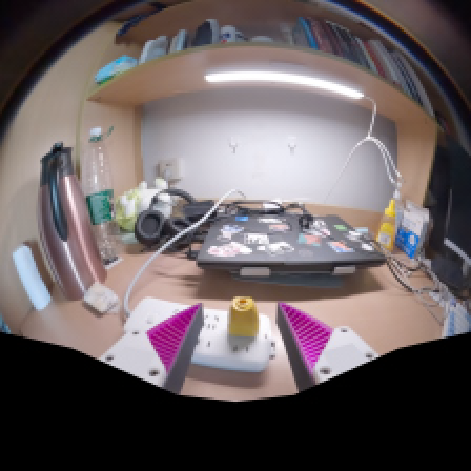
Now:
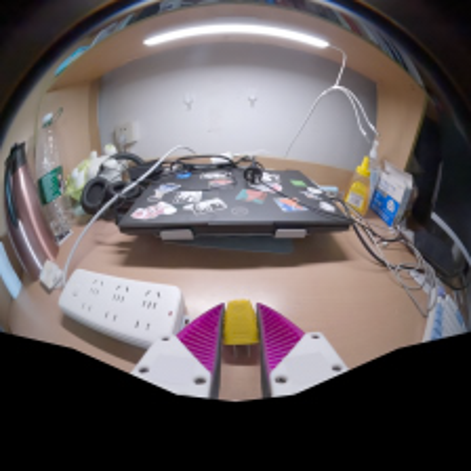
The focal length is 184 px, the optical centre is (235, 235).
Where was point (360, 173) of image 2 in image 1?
[388, 215]
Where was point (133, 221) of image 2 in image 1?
[212, 258]
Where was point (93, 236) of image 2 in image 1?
[152, 267]
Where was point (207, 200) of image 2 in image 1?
[275, 243]
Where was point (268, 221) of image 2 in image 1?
[329, 261]
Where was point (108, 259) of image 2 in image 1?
[176, 291]
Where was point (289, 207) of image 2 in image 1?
[340, 249]
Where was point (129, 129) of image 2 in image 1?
[175, 165]
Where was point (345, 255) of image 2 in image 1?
[380, 285]
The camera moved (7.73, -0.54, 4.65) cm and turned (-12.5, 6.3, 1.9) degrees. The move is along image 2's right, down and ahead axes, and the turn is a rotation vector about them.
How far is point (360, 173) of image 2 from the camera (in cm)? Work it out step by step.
Same point in image 1: (388, 215)
Lens distortion: too large to triangulate
Depth by eye ≈ 33.4 cm
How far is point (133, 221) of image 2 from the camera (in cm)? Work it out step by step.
Same point in image 1: (212, 258)
Lens distortion: too large to triangulate
Depth by eye ≈ 22.8 cm
